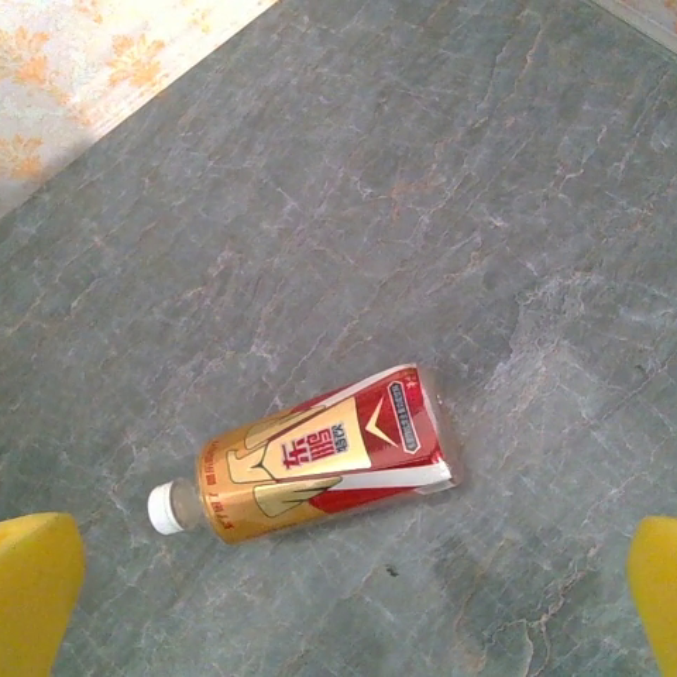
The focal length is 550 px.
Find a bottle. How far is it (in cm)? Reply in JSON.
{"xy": [363, 444], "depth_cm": 28.2}
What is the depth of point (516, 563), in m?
0.302
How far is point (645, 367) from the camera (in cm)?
31.7
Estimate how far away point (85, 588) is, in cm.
37.2
